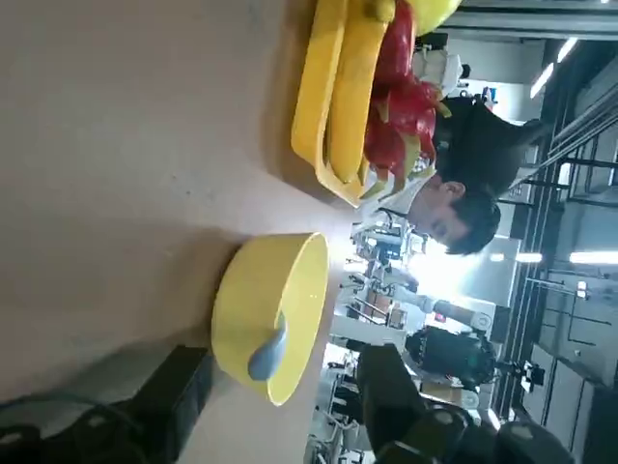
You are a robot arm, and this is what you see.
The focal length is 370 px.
How far does the person at (463,208) lie from the point of view of this shot? No need to be exact. -> 3 ft.
From the camera's point of view, is the surface at (100,225) or the surface at (582,342) farther away? -> The surface at (582,342).
depth from camera for the surface at (472,207)
No need to be exact. -> 3 ft.
how far away is the surface at (444,81) from the camera in this shot
No need to be exact. -> 15 ft.
Guess how far the surface at (431,311) is from the lens. No need to be exact. -> 7 ft.
